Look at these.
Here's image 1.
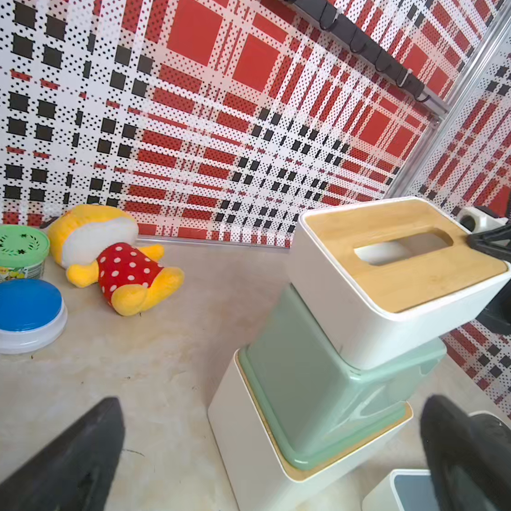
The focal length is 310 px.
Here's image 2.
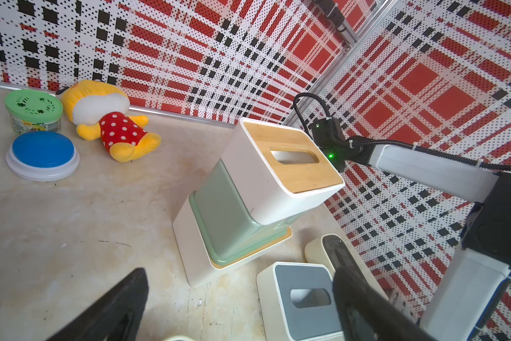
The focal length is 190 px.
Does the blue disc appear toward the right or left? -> left
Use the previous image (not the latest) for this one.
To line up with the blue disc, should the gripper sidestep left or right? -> left
